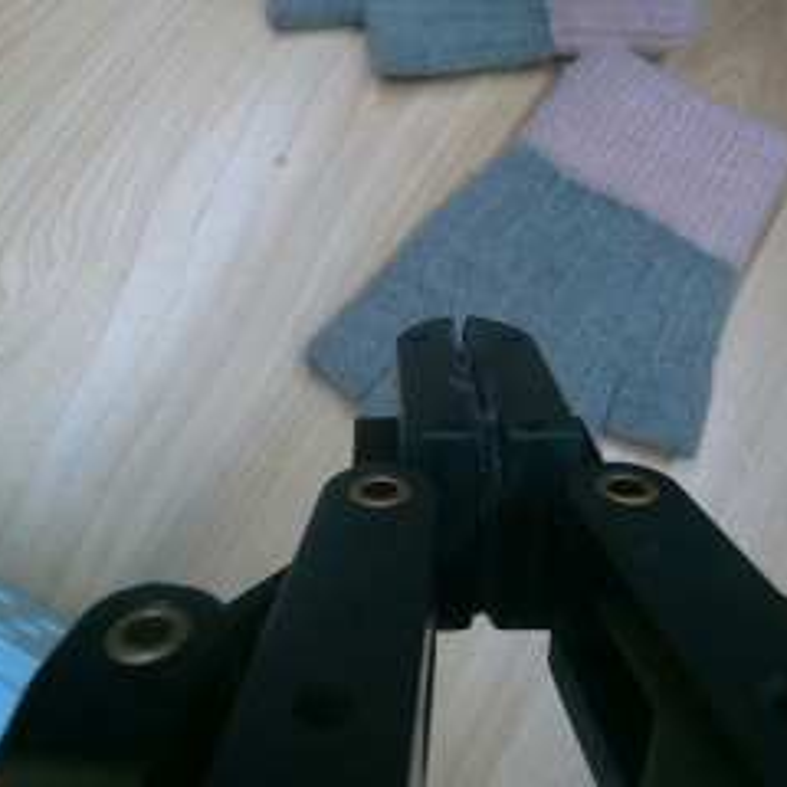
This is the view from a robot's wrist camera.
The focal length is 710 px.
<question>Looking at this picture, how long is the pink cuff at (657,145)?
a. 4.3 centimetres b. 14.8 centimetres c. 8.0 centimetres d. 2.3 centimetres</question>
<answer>c. 8.0 centimetres</answer>
